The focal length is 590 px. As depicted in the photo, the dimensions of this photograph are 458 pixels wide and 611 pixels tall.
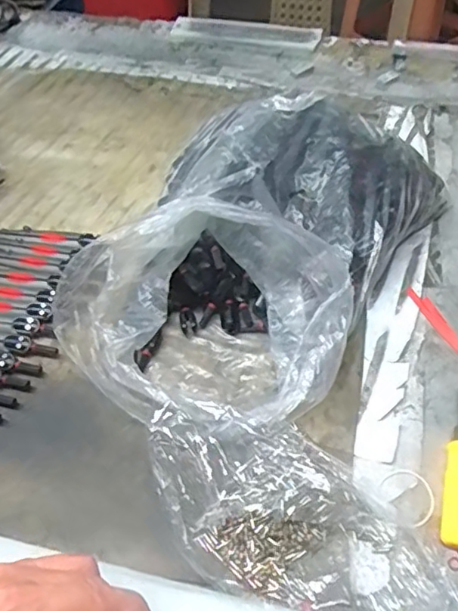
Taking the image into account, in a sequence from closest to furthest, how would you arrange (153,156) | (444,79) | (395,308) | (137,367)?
(137,367)
(395,308)
(153,156)
(444,79)

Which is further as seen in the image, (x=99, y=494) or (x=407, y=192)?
(x=407, y=192)

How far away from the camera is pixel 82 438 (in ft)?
1.344

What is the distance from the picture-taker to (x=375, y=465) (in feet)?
1.271

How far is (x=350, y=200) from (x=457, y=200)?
165 mm

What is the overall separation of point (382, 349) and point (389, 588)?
7.02 inches

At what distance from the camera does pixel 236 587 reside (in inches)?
13.10

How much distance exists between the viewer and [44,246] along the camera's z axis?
539mm

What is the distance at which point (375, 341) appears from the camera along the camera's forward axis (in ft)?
1.502

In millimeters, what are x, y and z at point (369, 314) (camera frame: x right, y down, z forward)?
(115, 7, 476)

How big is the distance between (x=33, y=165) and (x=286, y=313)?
0.339m

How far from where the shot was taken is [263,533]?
1.142 ft

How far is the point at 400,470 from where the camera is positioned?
0.386m

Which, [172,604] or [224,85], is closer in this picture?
[172,604]

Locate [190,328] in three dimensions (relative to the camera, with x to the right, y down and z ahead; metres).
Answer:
(-0.030, 0.019, 0.468)

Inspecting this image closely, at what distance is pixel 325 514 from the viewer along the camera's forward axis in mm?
357

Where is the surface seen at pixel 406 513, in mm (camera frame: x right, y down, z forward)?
(114, 133, 367)

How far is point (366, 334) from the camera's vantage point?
0.461m

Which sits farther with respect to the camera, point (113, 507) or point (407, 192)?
point (407, 192)

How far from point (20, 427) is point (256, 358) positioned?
0.180 metres

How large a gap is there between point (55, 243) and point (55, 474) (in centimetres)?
23.1

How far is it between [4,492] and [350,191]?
335 millimetres

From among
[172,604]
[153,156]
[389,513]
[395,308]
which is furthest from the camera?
[153,156]
